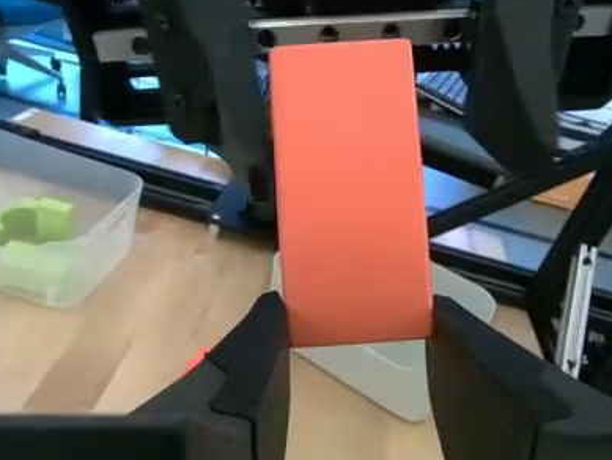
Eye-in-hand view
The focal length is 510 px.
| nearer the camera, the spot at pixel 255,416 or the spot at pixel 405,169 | spot at pixel 255,416 |
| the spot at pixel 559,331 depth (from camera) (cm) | 61.0 |
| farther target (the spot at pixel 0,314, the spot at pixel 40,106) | spot at pixel 40,106 |
